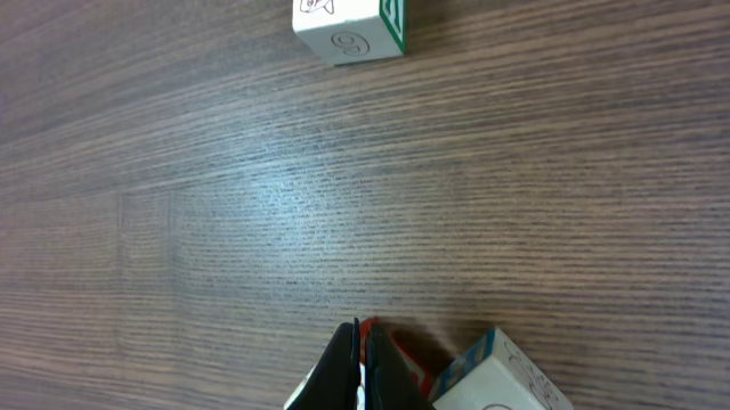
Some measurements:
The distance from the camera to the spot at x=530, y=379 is 0.099 meters.
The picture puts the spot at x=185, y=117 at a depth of 0.176 meters.
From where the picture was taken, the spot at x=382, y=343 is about 0.078 meters away.
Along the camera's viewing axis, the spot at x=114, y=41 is 0.199 meters out.
